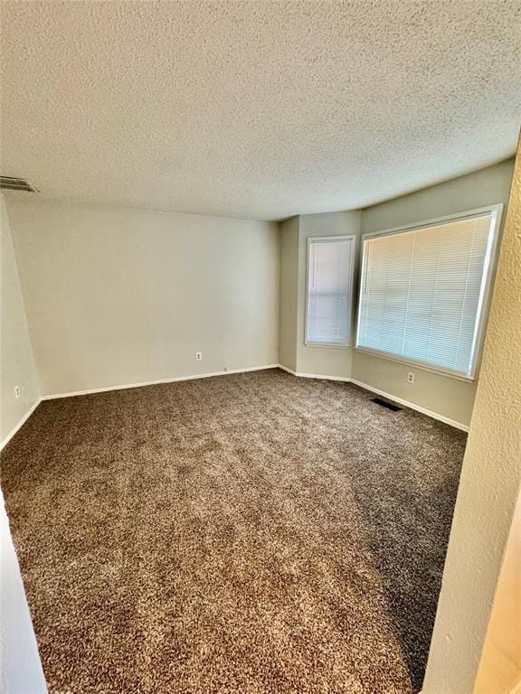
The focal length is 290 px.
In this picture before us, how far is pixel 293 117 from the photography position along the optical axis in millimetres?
1686

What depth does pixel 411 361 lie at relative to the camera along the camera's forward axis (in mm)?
3205

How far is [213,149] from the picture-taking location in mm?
2066

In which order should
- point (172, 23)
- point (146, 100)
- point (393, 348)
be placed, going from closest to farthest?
point (172, 23) → point (146, 100) → point (393, 348)

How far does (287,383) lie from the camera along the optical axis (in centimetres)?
406

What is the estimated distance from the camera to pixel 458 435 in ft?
8.71

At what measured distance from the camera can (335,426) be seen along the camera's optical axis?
2.84 meters

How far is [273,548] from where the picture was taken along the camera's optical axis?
1.52 meters

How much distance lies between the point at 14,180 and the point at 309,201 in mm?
2901

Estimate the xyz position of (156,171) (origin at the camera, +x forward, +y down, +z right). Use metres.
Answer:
(2.45, -1.51, -0.89)

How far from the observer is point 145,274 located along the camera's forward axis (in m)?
3.79

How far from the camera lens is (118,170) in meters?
2.42

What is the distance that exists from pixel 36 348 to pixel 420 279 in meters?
4.45

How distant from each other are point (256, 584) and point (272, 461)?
97 cm

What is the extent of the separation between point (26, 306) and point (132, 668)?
11.7ft

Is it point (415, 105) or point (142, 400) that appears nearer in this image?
point (415, 105)

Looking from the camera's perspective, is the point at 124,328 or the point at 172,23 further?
the point at 124,328

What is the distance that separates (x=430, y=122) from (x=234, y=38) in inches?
50.5

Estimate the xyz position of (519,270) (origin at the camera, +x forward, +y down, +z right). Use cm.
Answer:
(62, -17, 56)

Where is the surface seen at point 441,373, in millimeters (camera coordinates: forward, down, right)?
(2898, 271, 1839)

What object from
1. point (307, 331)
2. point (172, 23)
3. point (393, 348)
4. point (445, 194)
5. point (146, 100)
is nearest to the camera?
point (172, 23)

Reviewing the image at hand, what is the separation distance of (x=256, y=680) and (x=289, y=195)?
139 inches

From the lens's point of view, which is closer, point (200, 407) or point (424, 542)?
point (424, 542)
